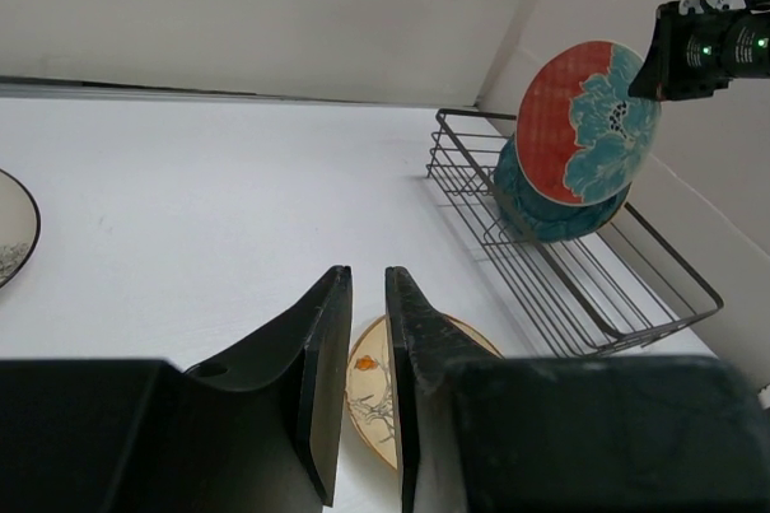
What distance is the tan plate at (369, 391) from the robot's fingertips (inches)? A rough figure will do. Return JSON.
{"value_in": 14}
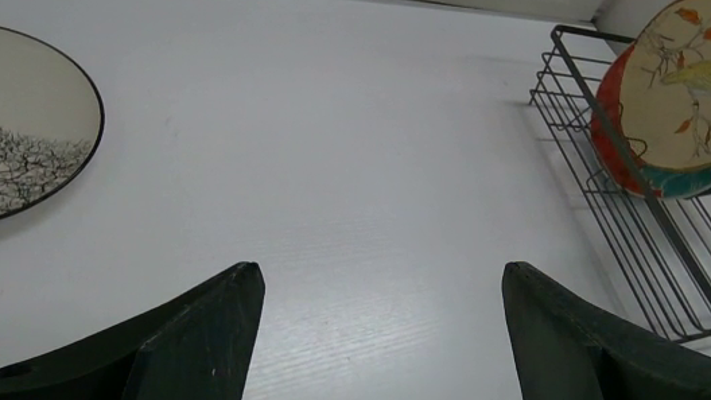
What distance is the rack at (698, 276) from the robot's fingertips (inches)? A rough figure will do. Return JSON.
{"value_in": 17}
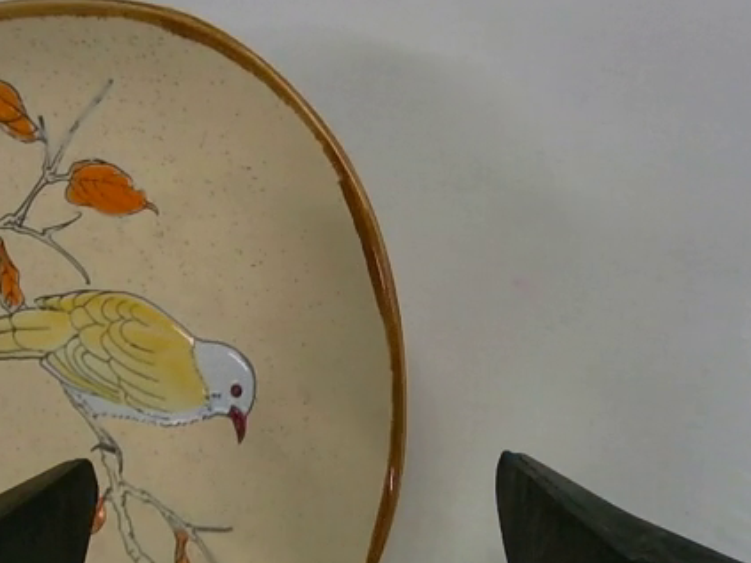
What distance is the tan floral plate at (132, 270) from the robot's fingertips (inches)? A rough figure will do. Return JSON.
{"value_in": 3}
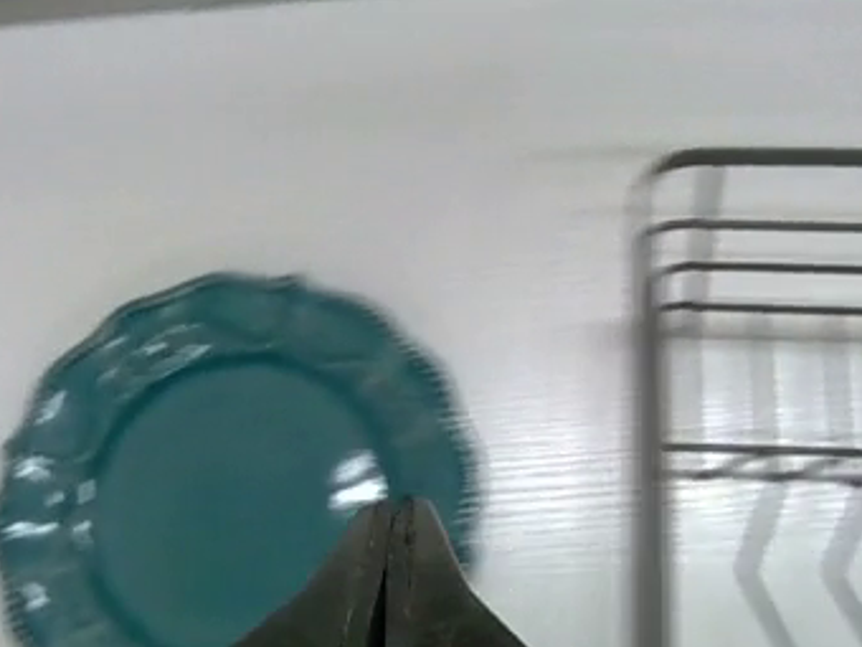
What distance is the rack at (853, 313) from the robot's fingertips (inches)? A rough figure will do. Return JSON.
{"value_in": 14}
